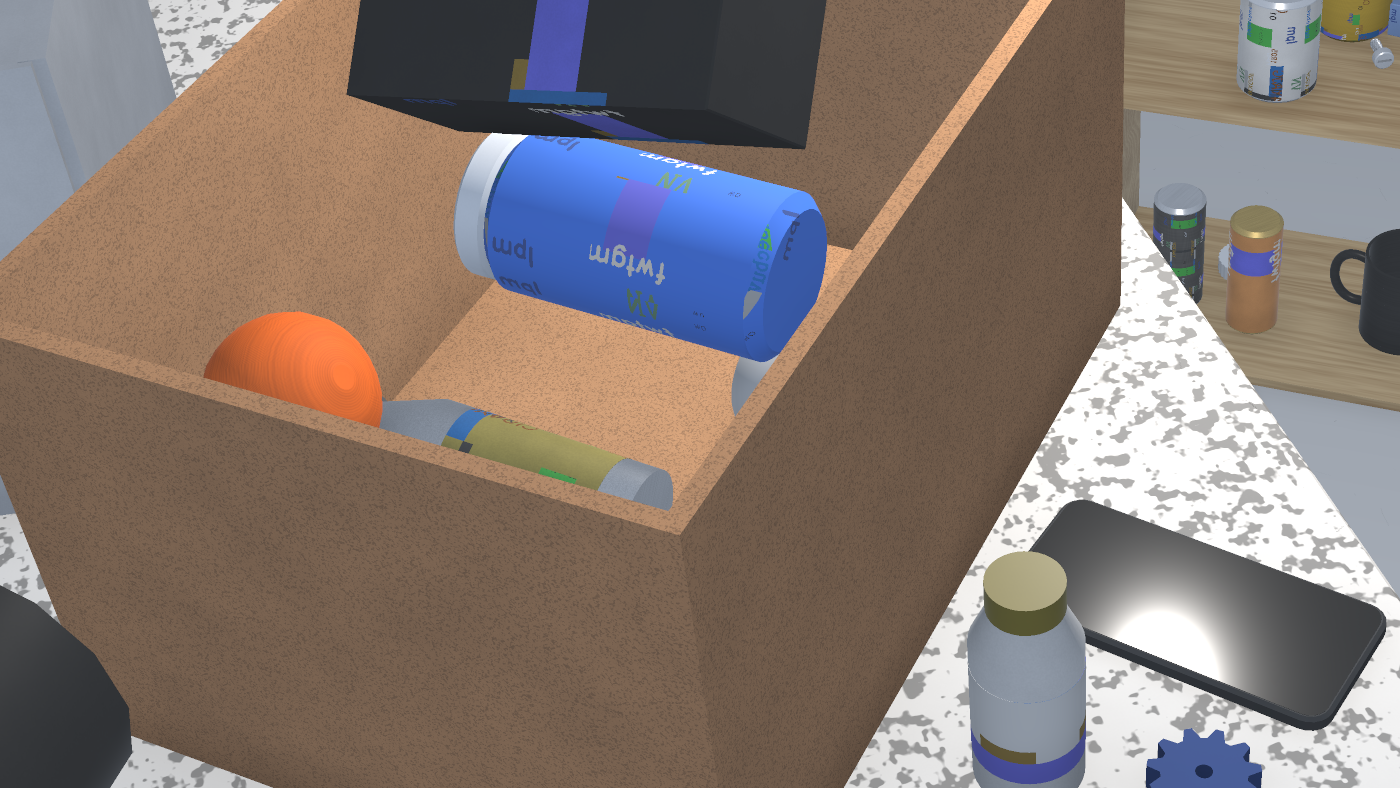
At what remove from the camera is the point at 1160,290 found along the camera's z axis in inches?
45.29

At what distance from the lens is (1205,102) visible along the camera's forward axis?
2.301 m

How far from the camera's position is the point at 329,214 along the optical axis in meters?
1.059

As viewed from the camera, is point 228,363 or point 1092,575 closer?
point 228,363

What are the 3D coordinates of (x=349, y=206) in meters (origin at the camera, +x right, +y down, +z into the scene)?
(-0.154, -0.083, 1.072)

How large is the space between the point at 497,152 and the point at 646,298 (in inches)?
3.76

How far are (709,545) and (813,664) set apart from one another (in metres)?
0.129

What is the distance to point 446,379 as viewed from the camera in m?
1.151

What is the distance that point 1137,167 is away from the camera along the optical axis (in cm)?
266.4

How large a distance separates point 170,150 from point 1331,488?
5.397ft

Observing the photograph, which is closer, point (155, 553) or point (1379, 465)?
point (155, 553)

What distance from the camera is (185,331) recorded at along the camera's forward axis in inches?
38.83

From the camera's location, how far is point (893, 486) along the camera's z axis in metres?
0.915

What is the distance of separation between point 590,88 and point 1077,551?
28.4cm

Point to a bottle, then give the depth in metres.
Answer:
(1027, 678), 0.882 metres

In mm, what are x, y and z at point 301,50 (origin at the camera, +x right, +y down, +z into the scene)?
(-166, -143, 1012)

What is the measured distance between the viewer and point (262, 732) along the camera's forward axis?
0.951 m

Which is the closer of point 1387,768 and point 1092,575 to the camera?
point 1387,768
